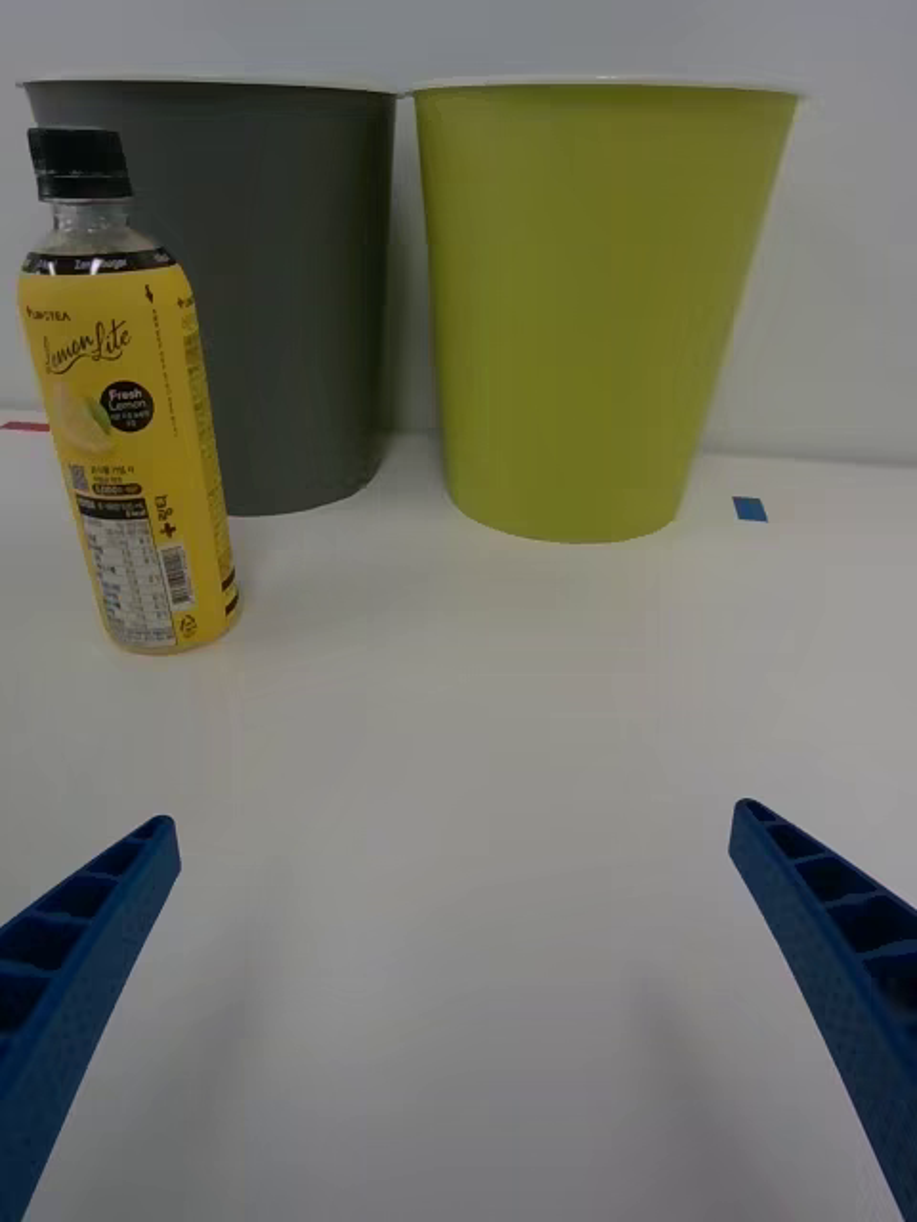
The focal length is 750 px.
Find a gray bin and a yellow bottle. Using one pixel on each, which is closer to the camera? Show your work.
Gray bin: at (287, 285), depth ≈ 40.2 cm
Yellow bottle: at (128, 451), depth ≈ 29.1 cm
Comparison: 29.1 < 40.2
Closer to the camera: yellow bottle
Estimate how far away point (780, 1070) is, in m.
0.199
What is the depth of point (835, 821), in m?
0.274
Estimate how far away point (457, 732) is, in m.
0.310
